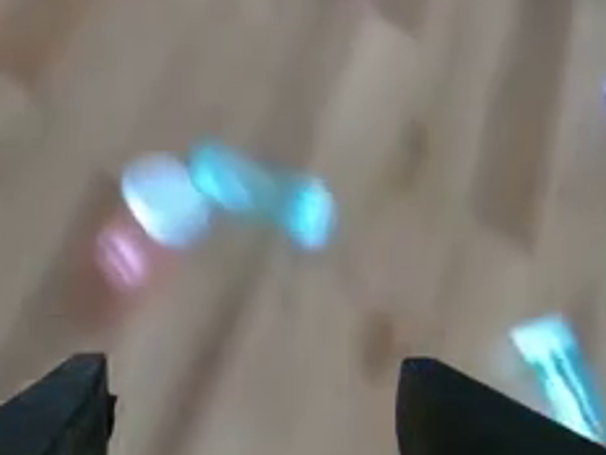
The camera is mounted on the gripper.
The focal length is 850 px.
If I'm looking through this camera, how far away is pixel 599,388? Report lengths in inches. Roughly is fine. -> Approximately 18 inches.
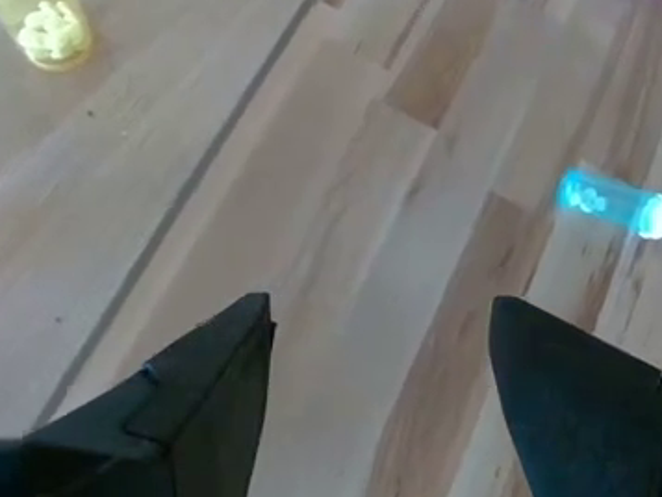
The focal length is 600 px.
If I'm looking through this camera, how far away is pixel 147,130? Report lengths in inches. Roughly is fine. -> Approximately 7 inches.
